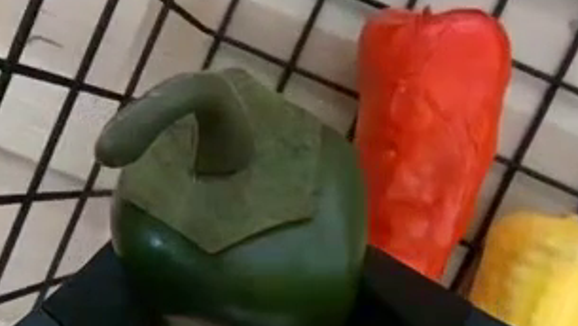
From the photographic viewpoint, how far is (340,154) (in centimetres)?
8.9

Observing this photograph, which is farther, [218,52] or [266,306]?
[218,52]

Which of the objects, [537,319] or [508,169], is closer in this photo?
[537,319]

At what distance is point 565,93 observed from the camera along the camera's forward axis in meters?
0.213

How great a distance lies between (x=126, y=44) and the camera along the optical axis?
0.659ft

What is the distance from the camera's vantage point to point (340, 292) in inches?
3.31

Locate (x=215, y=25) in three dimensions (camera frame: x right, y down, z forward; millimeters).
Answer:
(-25, -46, 203)

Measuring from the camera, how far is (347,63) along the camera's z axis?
0.206 metres

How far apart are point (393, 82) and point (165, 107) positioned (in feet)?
0.339

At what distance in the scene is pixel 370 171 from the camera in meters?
0.178

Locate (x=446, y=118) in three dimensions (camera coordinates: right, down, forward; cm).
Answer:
(4.0, -1.2, 17.1)

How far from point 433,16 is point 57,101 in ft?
0.397

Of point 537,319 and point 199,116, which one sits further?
point 537,319

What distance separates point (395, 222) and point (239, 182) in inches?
3.95

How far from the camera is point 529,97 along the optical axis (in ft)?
0.694

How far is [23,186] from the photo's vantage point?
0.662ft

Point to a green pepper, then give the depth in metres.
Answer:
(239,217), 0.082 metres

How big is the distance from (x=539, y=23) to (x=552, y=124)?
0.106 feet
